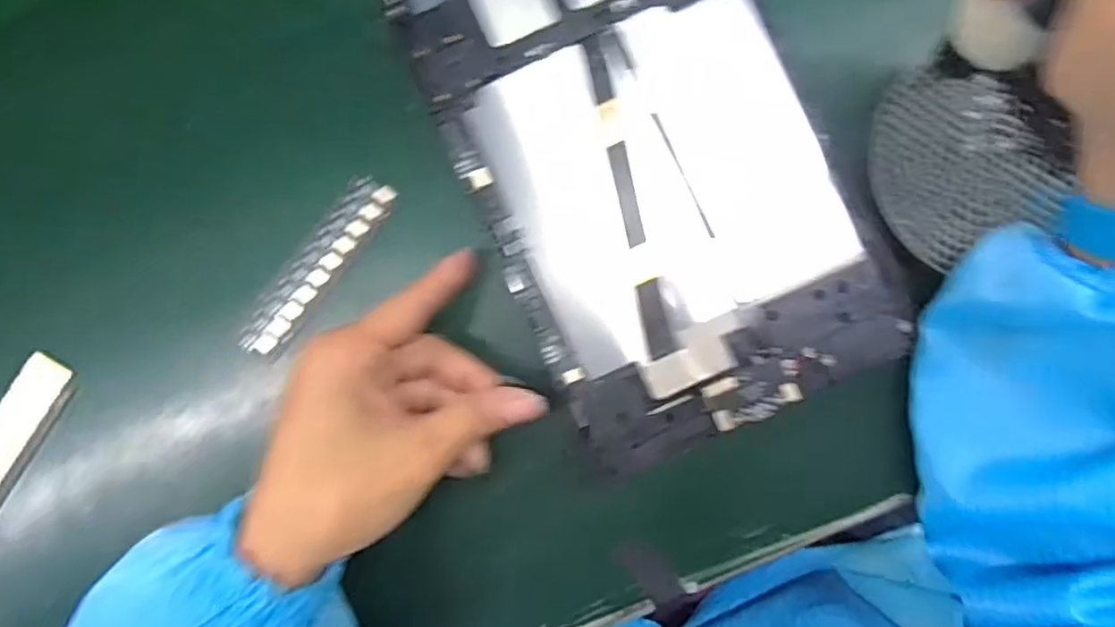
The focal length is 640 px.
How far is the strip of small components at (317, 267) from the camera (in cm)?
30.4
